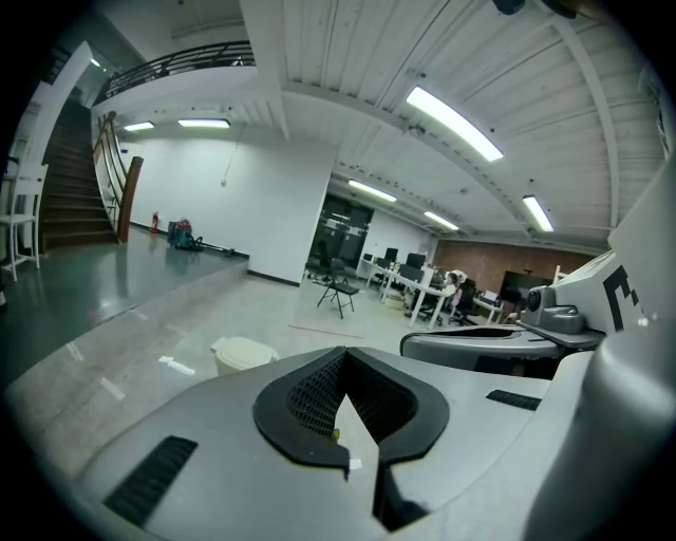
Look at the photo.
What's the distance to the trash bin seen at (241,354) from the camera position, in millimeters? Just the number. 597
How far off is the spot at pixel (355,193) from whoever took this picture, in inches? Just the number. 175.1
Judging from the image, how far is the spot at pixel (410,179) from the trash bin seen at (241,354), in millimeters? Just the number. 3908
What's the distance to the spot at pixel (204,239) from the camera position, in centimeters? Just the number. 248.7
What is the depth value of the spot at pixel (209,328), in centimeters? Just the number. 112.9
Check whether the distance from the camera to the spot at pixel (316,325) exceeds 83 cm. Yes
